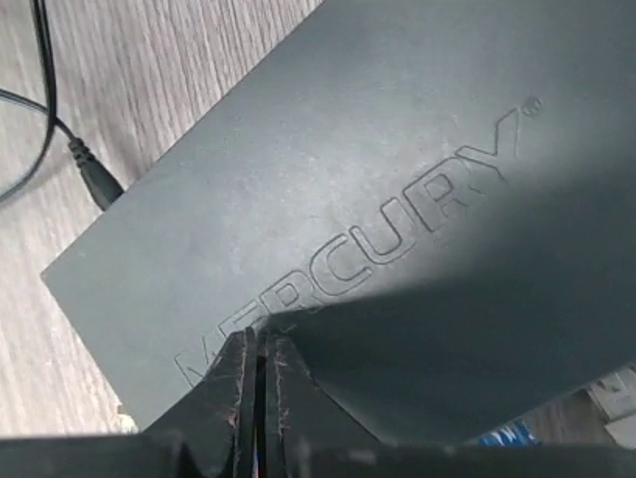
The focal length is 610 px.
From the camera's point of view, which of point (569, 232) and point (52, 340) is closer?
point (569, 232)

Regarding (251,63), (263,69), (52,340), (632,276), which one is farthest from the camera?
(52,340)

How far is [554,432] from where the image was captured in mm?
152

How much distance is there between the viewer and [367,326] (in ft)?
0.445

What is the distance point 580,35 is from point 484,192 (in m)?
0.033

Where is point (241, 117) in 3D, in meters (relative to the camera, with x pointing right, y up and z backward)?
(-0.018, 0.028, -0.142)

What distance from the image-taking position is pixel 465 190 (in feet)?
0.416

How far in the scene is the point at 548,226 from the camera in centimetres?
12.2

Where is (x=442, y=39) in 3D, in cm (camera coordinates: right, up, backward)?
(2.4, 3.9, -12.5)

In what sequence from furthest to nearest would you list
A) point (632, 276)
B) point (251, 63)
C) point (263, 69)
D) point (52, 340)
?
1. point (52, 340)
2. point (251, 63)
3. point (263, 69)
4. point (632, 276)

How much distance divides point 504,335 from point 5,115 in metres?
0.173

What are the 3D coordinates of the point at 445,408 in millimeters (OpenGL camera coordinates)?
(28, -37, -133)

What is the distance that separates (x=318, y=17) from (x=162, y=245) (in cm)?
6.6

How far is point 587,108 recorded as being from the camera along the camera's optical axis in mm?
118

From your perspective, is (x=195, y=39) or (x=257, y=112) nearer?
(x=257, y=112)

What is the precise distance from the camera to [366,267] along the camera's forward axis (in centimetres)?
13.3

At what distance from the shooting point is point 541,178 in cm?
12.2

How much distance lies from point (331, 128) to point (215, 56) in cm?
5.7

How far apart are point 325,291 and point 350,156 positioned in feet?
0.100

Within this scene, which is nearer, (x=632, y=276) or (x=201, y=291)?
(x=632, y=276)

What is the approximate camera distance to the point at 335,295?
137 mm

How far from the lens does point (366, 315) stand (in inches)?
5.32

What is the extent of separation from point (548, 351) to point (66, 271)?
126mm
